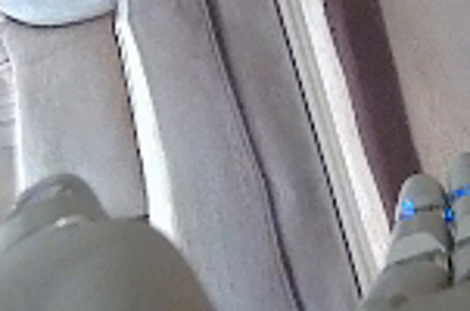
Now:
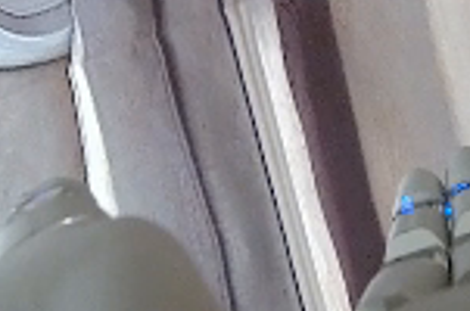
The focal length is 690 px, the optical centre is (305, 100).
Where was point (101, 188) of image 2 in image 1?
[149, 138]
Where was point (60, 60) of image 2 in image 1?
[106, 16]
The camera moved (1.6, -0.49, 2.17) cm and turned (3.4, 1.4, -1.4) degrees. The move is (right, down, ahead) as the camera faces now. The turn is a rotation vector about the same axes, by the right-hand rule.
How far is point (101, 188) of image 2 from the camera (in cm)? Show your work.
Match in image 1: (149, 138)
Lens distortion: small, but non-square pixels can throw off triangulation
Depth ~ 51.6 cm
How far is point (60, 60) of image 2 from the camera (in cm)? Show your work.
Match in image 1: (106, 16)
Lens distortion: small, but non-square pixels can throw off triangulation
Depth ~ 53.0 cm
